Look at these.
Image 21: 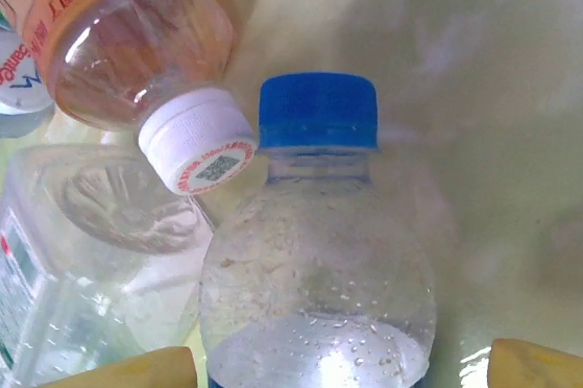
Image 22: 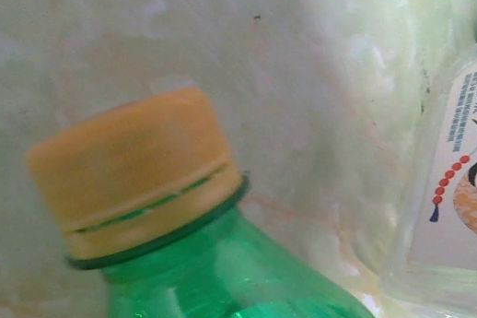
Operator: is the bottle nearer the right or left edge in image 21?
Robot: left
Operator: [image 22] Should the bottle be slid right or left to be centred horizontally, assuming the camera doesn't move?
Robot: left
